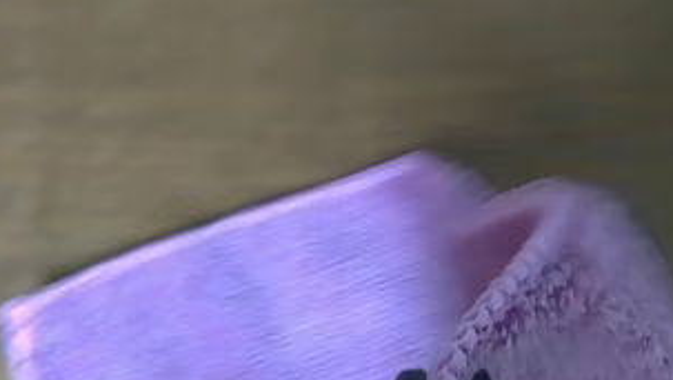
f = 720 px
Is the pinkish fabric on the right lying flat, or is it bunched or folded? It is folded or curled over, leaving a shadowed hollow beside its raised edge.
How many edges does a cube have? Twelve edges
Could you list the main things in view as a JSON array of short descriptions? ["smooth lilac fabric-like item", "pink textured fabric", "brownish surface", "small dark tips at the bottom edge"]
In this picture, how far from the camera is the surface at (638, 170)? 21.6 cm
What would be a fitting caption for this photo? A blurry close-up of soft lilac and pink fabric on a brownish surface.
